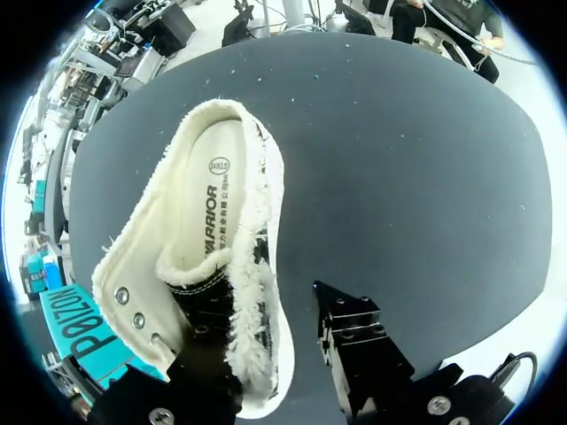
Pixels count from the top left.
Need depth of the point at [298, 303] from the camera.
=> The camera is 5.4 inches from the point at [298, 303].
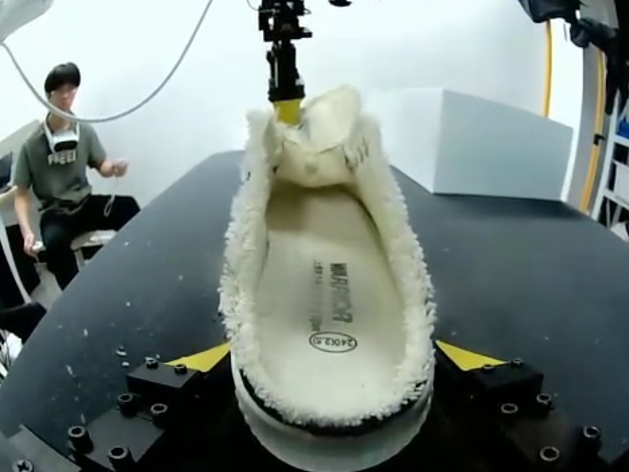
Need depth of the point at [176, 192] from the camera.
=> The camera is 15.1 inches from the point at [176, 192].
